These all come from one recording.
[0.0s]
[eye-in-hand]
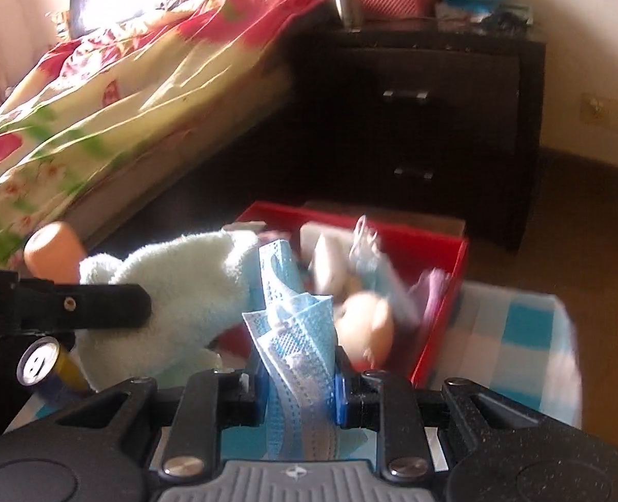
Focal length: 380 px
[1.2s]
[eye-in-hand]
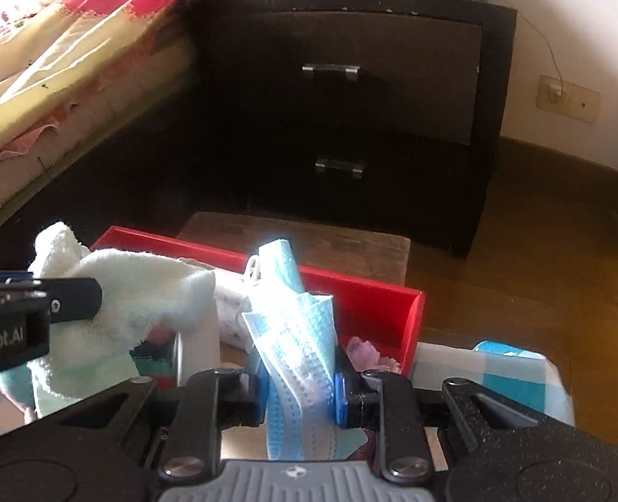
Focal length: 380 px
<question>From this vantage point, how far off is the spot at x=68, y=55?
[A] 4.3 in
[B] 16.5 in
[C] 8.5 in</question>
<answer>[B]</answer>
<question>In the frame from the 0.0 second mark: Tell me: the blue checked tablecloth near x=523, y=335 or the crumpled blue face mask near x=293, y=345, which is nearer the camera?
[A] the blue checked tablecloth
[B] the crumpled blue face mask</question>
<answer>[B]</answer>
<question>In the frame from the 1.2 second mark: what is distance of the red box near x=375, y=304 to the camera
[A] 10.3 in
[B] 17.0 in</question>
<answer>[A]</answer>
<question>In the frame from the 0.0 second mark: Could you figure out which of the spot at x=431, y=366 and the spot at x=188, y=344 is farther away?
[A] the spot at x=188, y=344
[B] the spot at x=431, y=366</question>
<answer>[B]</answer>
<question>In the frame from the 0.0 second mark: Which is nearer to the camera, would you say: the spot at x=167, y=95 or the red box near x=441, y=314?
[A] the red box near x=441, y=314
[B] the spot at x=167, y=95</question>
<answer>[A]</answer>
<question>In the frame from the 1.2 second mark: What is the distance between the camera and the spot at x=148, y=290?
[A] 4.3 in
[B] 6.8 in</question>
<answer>[B]</answer>
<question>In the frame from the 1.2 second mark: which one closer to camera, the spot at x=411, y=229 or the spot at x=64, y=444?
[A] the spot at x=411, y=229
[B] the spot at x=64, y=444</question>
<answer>[B]</answer>
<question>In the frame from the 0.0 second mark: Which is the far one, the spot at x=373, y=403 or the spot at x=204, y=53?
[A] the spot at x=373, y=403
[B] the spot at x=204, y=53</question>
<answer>[B]</answer>
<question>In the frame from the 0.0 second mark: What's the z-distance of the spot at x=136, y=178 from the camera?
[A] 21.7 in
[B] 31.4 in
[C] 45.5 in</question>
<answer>[A]</answer>
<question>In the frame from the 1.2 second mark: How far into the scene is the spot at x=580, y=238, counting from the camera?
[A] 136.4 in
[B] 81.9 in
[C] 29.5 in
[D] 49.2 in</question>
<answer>[C]</answer>
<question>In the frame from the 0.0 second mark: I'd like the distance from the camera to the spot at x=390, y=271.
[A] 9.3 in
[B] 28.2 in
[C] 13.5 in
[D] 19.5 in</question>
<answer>[C]</answer>
